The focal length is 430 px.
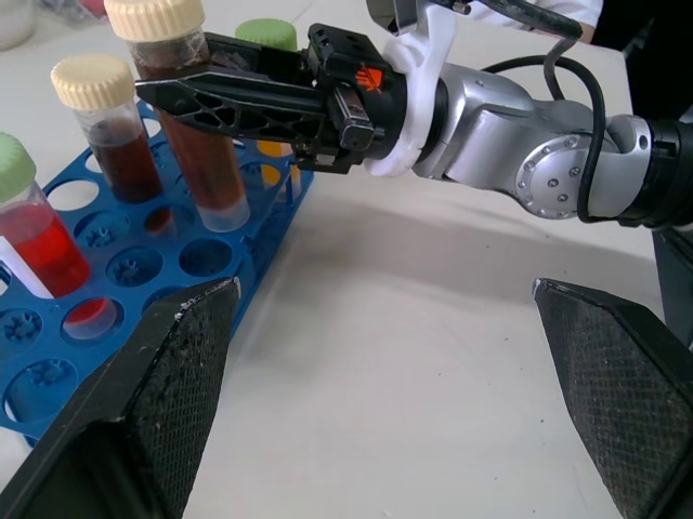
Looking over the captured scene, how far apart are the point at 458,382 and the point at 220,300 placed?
0.191 meters

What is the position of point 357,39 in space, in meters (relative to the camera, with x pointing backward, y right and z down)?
(-0.198, 0.005, -0.104)

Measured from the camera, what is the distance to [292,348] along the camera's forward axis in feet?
0.812

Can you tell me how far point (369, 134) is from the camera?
0.174 m

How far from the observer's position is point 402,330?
0.262 metres

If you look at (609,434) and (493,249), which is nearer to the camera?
(609,434)

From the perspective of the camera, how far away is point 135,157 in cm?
23.0

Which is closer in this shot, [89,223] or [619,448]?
[619,448]

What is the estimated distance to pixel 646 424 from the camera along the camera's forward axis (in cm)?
6.4

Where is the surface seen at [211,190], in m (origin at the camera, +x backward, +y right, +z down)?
(-0.221, -0.070, -0.037)

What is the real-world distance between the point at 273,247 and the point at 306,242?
0.082 feet

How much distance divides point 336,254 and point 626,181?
17.4 centimetres

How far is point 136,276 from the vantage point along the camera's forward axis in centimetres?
23.2

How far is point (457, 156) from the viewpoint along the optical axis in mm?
219

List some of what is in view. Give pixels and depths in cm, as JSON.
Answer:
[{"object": "brown tube", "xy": [185, 120], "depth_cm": 17.5}]

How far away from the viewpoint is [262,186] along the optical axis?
0.268 meters

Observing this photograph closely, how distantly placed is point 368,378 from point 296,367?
0.041 meters
